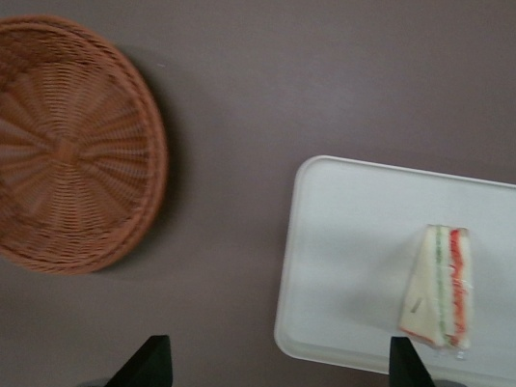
State the distance between the gripper fingertips and the basket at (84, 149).
[a] 29.3 cm [b] 42.9 cm [c] 13.7 cm [d] 20.0 cm
=> b
